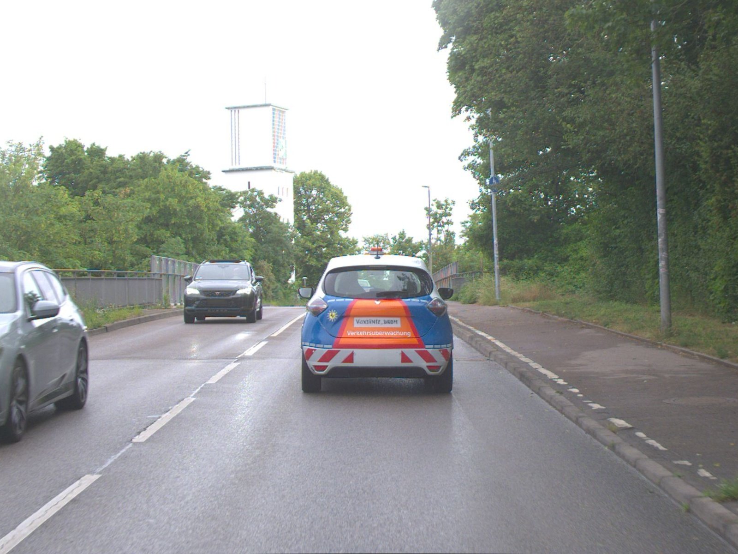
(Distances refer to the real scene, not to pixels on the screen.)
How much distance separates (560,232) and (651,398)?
48.5 m

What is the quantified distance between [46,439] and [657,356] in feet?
34.4

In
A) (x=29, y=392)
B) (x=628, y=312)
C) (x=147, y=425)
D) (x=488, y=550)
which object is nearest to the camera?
(x=488, y=550)

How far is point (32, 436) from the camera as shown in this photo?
13741 millimetres

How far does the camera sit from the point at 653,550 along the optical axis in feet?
27.5

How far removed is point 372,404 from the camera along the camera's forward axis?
16.7 metres

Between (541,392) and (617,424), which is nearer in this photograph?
(617,424)

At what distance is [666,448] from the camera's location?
12106 mm

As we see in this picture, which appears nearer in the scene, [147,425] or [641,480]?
[641,480]

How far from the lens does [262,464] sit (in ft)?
38.4

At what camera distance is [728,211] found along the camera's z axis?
1125 inches

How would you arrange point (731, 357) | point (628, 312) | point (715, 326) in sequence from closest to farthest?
point (731, 357), point (715, 326), point (628, 312)

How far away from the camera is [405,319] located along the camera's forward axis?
55.0ft

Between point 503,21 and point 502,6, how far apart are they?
2.19ft

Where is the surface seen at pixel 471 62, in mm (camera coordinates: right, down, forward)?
(2529, -5244, 38891)

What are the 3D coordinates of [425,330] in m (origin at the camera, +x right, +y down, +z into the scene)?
(0.60, 0.56, 16.78)

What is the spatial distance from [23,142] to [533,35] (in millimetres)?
45458

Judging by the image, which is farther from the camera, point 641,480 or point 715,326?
point 715,326

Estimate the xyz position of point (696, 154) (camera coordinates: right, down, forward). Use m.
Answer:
(6.03, -2.24, 29.09)

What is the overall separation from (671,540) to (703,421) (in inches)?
216

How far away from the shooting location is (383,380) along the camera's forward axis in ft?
55.6

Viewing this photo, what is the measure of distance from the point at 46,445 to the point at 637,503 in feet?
17.2

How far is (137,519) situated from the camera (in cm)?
911
